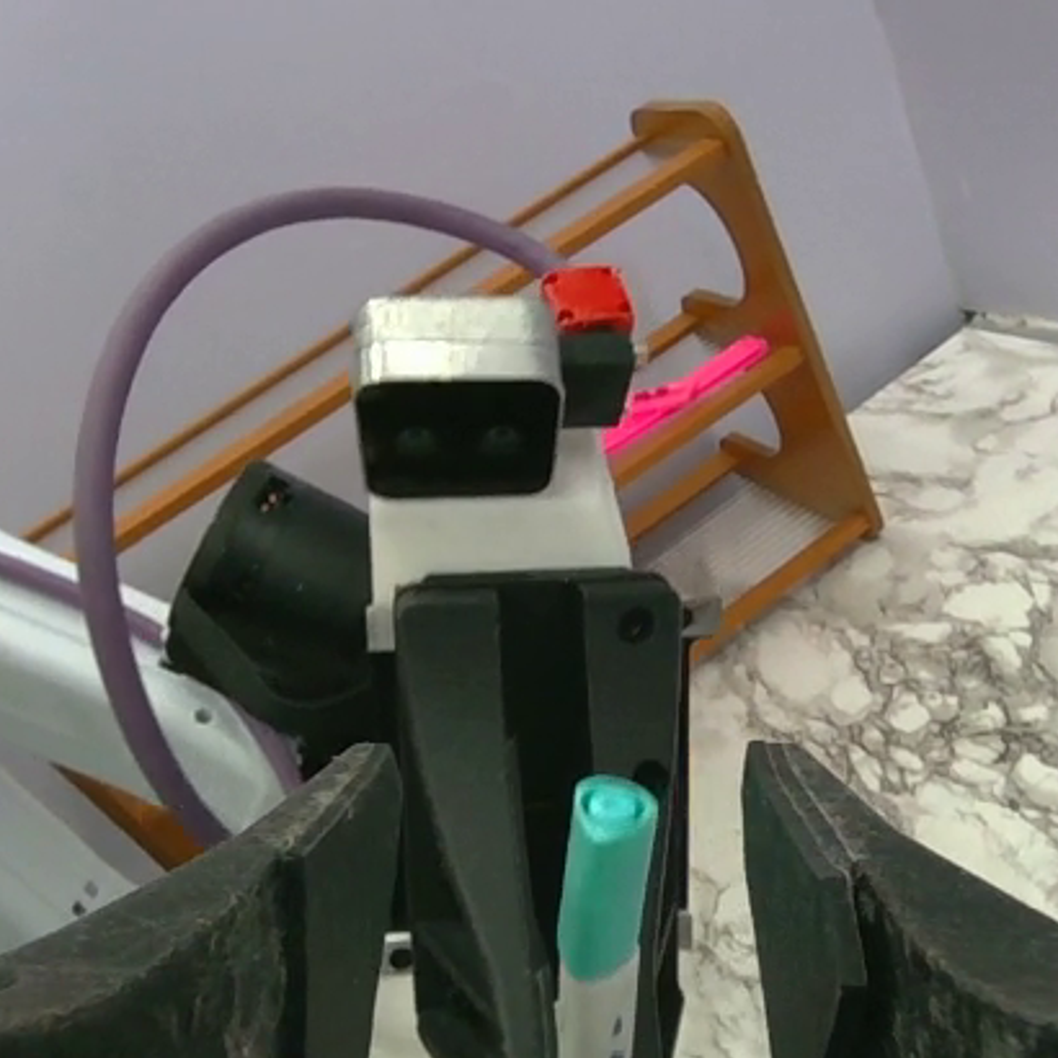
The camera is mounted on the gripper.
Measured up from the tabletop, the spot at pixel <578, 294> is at 37.7 centimetres.
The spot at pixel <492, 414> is 37.3 centimetres above the tabletop.
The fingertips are 36.4 centimetres off the tabletop.
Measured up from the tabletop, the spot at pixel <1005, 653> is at 0.0 centimetres.
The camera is 45.7 centimetres above the tabletop.
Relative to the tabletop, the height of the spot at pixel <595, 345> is 37.1 centimetres.
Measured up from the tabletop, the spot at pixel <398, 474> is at 36.8 centimetres.
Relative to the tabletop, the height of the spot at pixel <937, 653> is 0.0 centimetres.
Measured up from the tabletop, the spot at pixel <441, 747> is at 33.2 centimetres.
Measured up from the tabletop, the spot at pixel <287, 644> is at 31.9 centimetres.
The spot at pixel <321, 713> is 29.8 centimetres above the tabletop.
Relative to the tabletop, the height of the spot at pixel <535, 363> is 37.9 centimetres.
